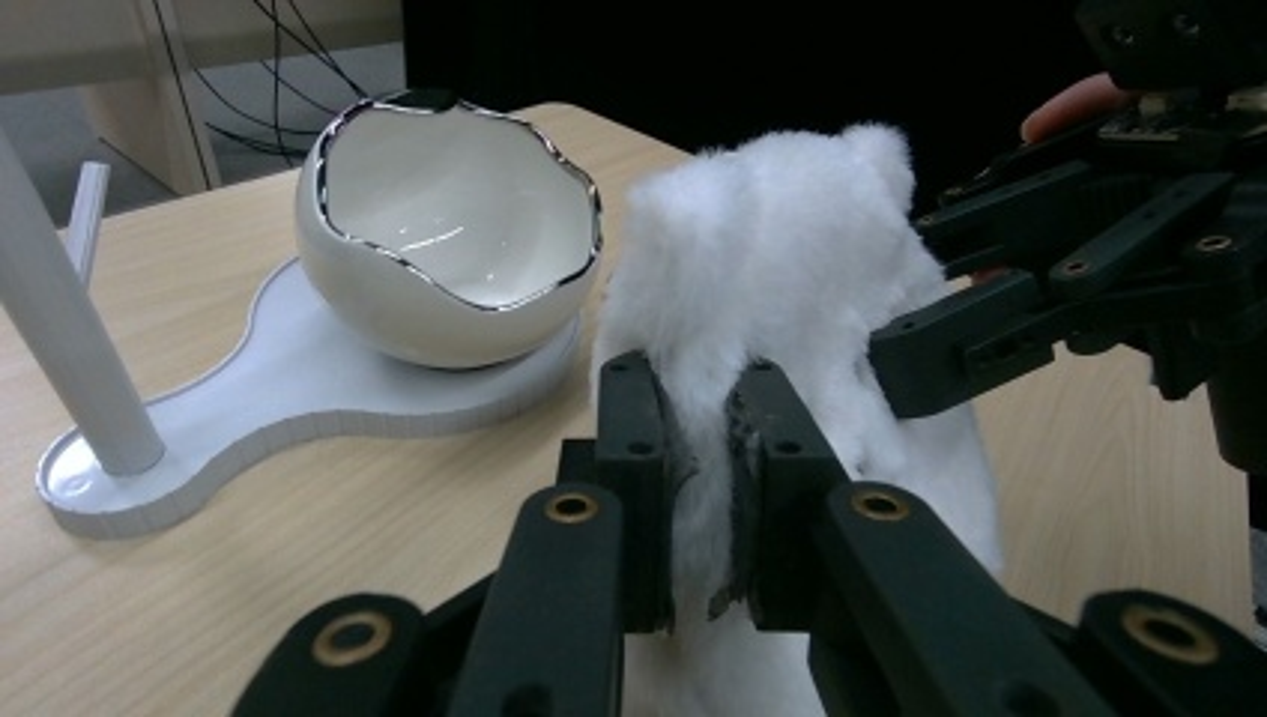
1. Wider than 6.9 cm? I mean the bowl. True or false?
true
